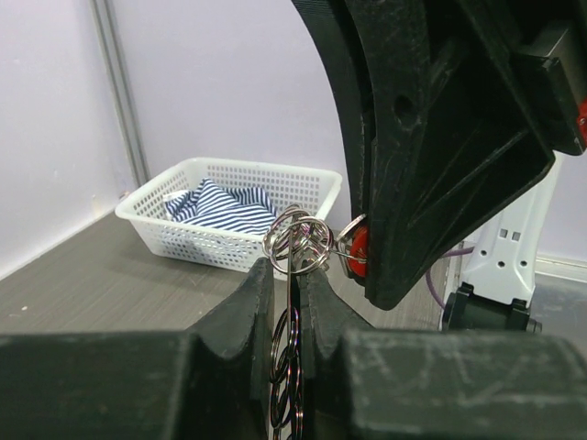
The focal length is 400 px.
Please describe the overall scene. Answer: Large dark gripper parts fill the foreground, with shiny, coiled silver wire and a small red piece near them. Behind them, a white perforated basket containing blue-and-white fabric rests on a grey-brown surface in front of pale walls. On the right is a white and black mechanical structure with a purple cable beside it.
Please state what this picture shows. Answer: The picture shows a close view of dark gripper parts and looped silver wire, with a white basket holding fabric in the background.
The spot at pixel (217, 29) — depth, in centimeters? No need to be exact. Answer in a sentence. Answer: Its depth is about 73 cm.
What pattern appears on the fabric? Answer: The fabric has blue and white stripes.
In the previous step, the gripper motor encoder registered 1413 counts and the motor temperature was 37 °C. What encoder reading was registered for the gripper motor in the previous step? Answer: The gripper motor encoder registered 1413 counts.
